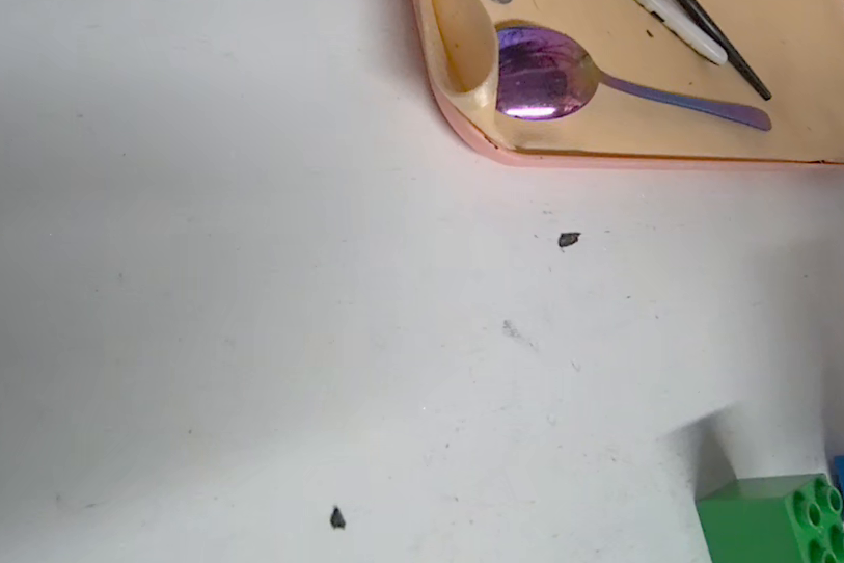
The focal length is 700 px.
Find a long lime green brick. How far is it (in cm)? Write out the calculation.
Location: (779, 541)
Opposite edges: (711, 556), (843, 517)
Span in pixels = sqrt((843 - 711)**2 + (556 - 517)**2) = 138 px
True span ~ 5.0 cm
Distance = focal length * true span / span in pixels = 700 * 5.0 / 138 = 25.4 cm
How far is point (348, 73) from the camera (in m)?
0.245
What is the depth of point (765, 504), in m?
0.256
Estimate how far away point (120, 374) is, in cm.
17.7
